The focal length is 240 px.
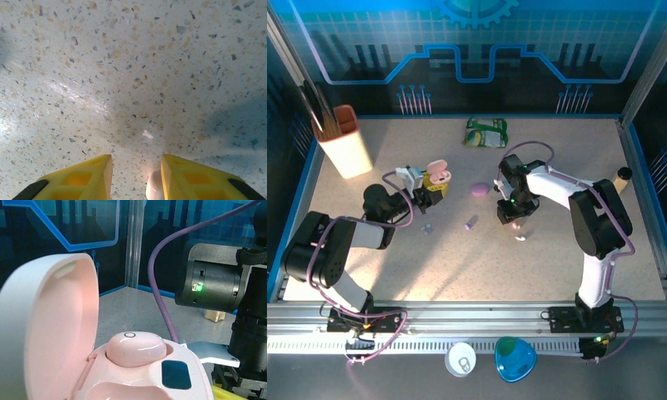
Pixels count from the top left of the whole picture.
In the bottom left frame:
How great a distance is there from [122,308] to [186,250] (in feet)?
1.452

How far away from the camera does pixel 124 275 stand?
0.903m

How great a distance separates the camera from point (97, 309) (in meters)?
0.097

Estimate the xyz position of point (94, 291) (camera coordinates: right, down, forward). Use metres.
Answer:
(-0.015, -0.003, 0.094)

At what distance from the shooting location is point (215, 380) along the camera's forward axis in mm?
289

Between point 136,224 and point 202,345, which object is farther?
point 136,224

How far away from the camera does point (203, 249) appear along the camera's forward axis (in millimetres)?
233

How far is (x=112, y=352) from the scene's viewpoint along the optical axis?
8.1 centimetres

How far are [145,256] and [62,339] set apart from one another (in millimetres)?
821

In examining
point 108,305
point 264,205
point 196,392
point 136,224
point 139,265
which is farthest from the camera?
point 139,265

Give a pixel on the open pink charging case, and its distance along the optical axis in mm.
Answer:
[101, 367], 77 mm

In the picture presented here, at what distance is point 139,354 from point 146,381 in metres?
0.011

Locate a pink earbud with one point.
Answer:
(132, 348)

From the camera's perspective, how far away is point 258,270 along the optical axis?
23.8cm

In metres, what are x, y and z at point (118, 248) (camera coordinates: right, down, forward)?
(-0.051, -0.173, 0.832)

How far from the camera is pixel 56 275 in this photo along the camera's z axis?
0.217 ft

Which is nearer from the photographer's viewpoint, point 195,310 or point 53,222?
point 53,222

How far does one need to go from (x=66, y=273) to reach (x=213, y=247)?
190 millimetres

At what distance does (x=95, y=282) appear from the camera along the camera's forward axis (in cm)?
9.3
